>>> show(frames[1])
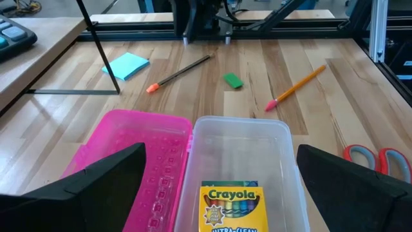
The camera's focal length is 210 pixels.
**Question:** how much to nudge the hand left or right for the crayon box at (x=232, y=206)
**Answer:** Right: 16 millimeters.

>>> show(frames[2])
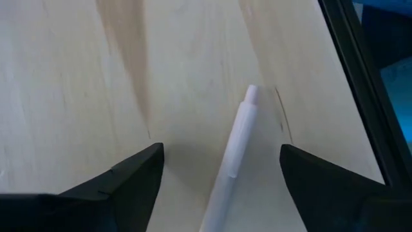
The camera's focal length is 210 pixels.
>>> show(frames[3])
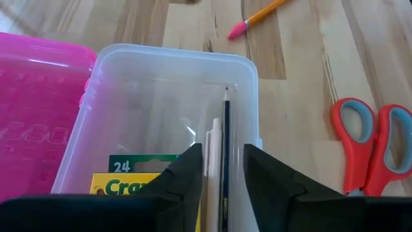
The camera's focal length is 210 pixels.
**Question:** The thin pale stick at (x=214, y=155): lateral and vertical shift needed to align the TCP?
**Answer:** Left: 5 millimeters; down: 33 millimeters.

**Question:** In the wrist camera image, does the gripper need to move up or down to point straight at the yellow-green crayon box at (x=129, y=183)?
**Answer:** Down.

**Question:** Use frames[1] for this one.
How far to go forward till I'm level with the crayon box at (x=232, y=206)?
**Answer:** 76 millimeters.

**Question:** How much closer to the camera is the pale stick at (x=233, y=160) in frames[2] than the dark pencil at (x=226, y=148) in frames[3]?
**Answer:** 54 millimeters.

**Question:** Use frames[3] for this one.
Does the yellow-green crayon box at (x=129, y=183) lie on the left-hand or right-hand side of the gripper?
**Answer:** Left.

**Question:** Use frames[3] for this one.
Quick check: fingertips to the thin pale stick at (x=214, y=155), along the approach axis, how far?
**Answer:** 56 millimeters.

